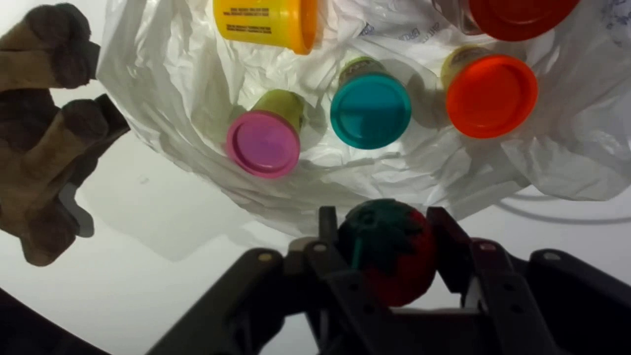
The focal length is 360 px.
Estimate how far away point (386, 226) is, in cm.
13.8
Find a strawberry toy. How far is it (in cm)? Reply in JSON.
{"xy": [386, 245], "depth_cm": 13.4}
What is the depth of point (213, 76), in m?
0.272
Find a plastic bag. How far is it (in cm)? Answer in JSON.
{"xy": [185, 78], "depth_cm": 25.7}
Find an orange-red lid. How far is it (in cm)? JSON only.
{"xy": [513, 20], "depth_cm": 14.5}
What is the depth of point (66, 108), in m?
0.254
